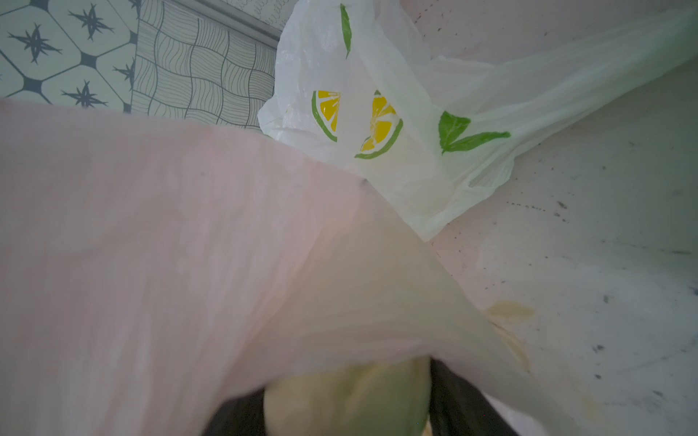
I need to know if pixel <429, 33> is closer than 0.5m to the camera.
yes
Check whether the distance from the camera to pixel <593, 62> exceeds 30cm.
no
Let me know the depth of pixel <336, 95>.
0.296m
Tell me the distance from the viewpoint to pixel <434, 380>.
0.075m
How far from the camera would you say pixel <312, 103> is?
0.317m
